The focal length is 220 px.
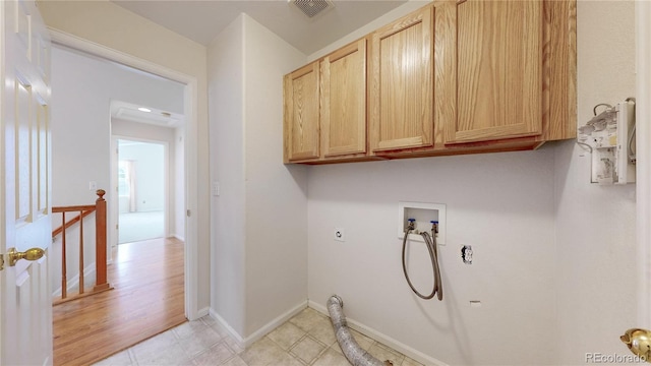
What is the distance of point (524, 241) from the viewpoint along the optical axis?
1164 millimetres

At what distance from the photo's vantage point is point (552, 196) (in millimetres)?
1100

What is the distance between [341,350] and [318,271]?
0.63 metres

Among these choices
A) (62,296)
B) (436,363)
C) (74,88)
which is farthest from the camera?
(74,88)

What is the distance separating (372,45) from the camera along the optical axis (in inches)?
55.1

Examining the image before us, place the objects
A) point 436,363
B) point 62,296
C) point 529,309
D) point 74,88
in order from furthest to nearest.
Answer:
point 74,88
point 62,296
point 436,363
point 529,309

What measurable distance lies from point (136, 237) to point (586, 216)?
22.0ft

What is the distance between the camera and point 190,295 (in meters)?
1.93

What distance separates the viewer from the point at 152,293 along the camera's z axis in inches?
94.2

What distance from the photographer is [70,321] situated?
6.20 ft

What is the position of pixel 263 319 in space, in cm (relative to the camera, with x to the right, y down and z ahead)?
(-50, 110, 176)

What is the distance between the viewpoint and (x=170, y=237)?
482 cm

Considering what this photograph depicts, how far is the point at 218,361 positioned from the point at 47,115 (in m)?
1.80

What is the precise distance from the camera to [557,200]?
1.06 metres

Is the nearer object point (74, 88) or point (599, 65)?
point (599, 65)

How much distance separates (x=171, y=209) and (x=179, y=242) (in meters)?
0.93

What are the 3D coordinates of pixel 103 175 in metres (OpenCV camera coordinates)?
(-3.15, -0.11, 3.10)

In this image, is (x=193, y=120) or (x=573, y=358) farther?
(x=193, y=120)

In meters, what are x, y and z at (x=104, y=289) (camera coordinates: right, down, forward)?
(-2.44, 1.17, 2.41)

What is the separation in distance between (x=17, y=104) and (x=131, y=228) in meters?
6.81

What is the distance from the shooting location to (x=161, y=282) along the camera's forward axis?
267cm

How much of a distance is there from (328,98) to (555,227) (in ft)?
4.92
